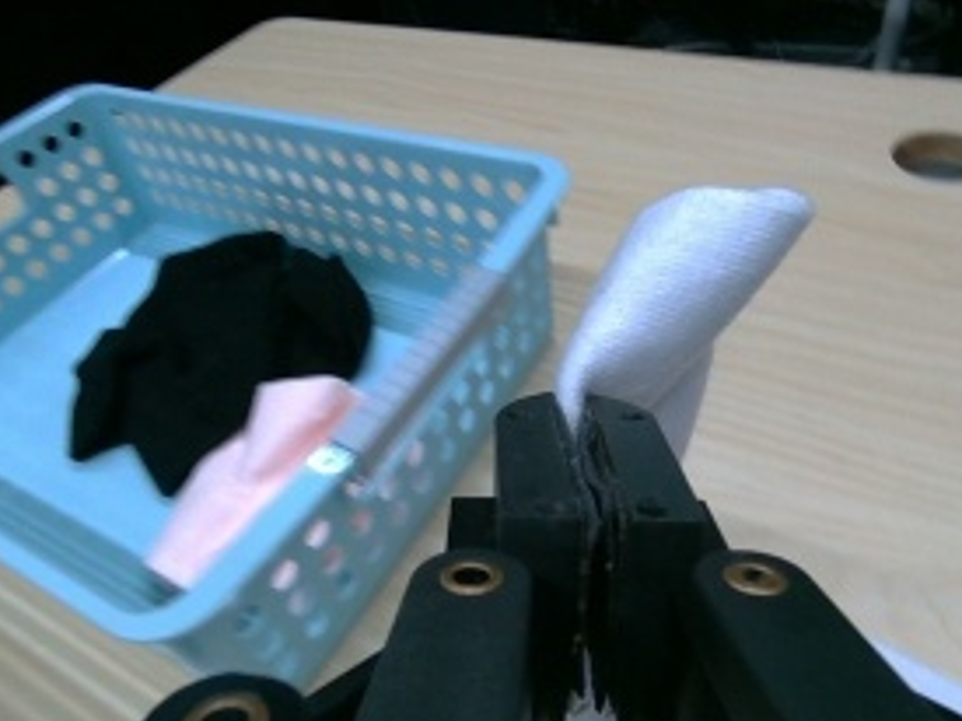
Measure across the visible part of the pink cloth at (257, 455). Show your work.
Actual span ≈ 9.2 cm
Edges: (148, 565), (334, 379)
Span in the image = √((334 - 148)² + (565 - 379)²) = 263 px
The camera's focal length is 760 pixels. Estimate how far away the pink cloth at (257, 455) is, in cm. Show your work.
Distance = focal length × actual span / span in the image = 760 × 9.2 / 263 = 26.6 cm
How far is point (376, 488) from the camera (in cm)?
23.7
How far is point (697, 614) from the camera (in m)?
0.069
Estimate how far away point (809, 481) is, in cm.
27.2
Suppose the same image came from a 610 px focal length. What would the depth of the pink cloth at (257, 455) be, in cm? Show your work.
Distance = focal length × actual span / span in the image = 610 × 9.2 / 263 = 21.3 cm
